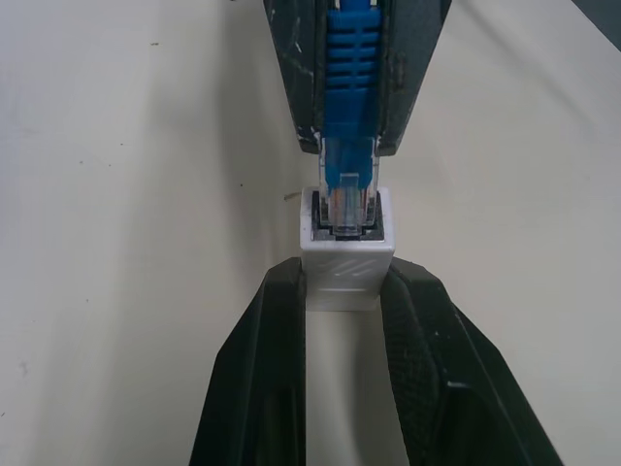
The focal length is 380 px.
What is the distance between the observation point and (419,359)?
0.216ft

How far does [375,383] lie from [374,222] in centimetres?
4.0

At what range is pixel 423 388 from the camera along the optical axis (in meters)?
0.064

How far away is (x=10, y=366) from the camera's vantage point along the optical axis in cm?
9.2

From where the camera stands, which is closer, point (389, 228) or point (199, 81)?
point (389, 228)

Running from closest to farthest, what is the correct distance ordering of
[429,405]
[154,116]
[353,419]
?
[429,405] < [353,419] < [154,116]

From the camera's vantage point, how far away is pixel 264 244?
0.113m

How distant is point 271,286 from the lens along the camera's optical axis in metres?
0.077

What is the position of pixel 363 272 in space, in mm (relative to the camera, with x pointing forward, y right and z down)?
(88, 12, 9)

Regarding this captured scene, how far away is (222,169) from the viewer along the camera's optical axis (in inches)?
5.05

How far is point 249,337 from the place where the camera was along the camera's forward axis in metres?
0.068

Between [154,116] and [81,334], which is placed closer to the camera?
[81,334]

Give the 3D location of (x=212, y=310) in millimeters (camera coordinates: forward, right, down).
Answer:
(102, -26, 20)

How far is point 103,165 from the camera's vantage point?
5.02 inches

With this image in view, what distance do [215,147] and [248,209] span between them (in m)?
0.030

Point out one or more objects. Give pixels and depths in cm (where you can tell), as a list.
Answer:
- clear plug (346,199)
- tiny white coupler (346,258): 8.4 cm

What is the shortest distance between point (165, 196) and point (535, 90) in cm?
15.3

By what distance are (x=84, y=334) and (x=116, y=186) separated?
49mm
